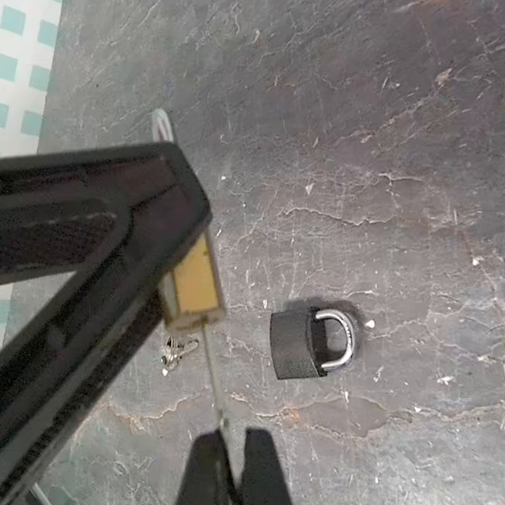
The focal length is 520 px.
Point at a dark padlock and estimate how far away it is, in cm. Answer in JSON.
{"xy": [297, 327], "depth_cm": 26.2}
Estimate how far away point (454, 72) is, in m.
0.233
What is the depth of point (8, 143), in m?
0.694
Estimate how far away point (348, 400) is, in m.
0.247
